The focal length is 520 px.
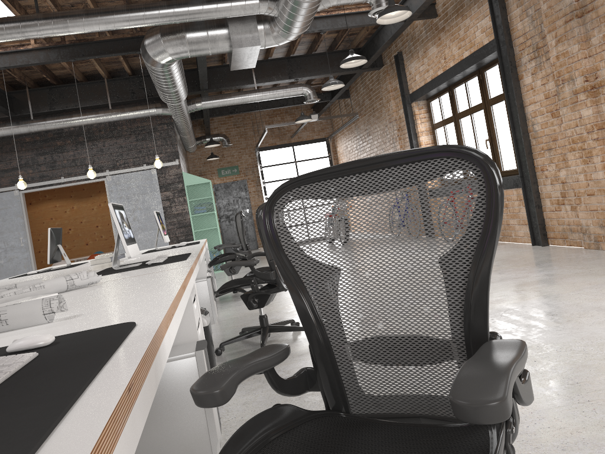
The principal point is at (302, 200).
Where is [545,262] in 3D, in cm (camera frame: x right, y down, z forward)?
(249, 64, 538)

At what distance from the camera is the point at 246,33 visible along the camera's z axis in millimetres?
5997

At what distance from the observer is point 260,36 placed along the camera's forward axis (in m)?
6.27

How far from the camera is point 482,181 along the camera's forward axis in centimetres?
108

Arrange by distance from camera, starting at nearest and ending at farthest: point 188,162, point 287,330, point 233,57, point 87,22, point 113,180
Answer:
1. point 287,330
2. point 87,22
3. point 233,57
4. point 113,180
5. point 188,162

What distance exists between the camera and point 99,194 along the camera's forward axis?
1491 cm

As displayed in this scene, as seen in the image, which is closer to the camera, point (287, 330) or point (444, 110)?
point (287, 330)

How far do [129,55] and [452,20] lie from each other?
5600 mm

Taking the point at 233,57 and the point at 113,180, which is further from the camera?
the point at 113,180

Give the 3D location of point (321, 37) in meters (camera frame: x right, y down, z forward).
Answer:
(0.36, -3.06, 9.82)

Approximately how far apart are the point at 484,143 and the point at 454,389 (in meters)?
7.78

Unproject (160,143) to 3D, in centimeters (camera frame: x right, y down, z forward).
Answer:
(-279, -112, 1033)

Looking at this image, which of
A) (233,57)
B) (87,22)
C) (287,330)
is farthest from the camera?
(233,57)

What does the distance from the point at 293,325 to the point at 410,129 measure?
643 cm

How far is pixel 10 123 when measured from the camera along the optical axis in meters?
9.34

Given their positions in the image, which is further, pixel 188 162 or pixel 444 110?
pixel 188 162

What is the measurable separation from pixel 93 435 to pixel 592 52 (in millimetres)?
5871

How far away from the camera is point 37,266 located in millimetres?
14558

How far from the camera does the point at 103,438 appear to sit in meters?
0.63

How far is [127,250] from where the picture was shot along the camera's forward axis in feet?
12.2

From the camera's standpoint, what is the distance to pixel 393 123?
10796mm

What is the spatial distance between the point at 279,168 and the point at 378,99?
501cm

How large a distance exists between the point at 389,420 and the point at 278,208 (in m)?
0.60
